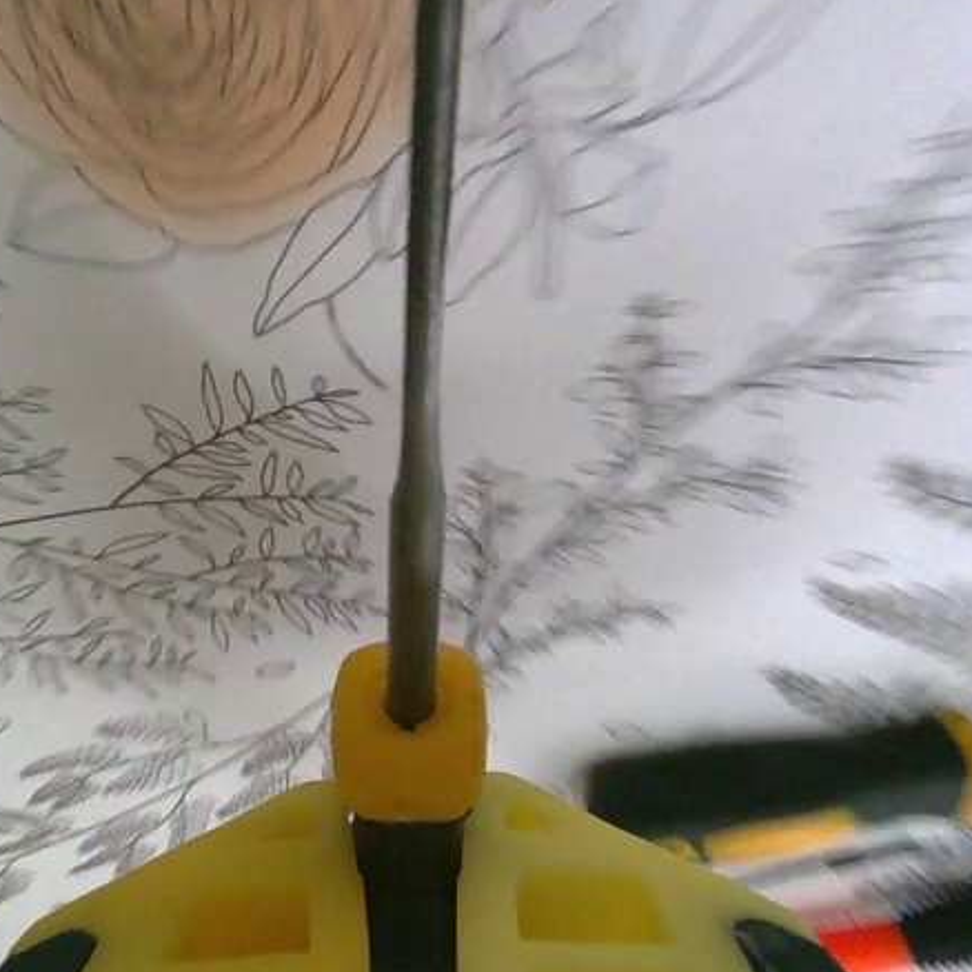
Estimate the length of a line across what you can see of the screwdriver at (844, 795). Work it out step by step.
Real size ~ 1.5 cm
Edges: (837, 737), (850, 836)
Size in the image = sqrt((850 - 837)**2 + (836 - 737)**2) = 100 px
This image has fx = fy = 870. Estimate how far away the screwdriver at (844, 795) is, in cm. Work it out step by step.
Depth = focal length * real size / size in the image = 870 * 1.5 / 100 = 13.1 cm
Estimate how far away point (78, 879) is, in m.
0.160
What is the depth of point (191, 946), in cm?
6.7
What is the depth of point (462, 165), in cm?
8.0
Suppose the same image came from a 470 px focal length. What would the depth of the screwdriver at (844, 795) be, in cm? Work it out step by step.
Depth = focal length * real size / size in the image = 470 * 1.5 / 100 = 7.0 cm
